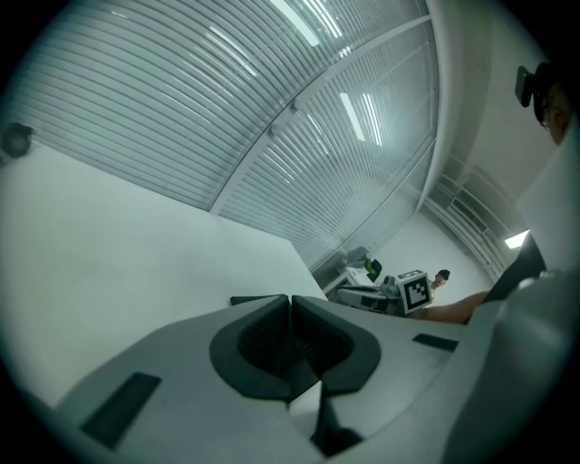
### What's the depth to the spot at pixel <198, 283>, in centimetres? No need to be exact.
Approx. 23 cm

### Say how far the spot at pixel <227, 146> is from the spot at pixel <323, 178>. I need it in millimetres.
Approx. 469 mm

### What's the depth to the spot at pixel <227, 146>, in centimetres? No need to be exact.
Approx. 34 cm

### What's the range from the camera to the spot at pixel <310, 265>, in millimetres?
Approx. 1496 mm

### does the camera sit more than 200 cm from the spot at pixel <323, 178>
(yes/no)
No

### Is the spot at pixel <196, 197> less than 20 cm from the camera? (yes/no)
No

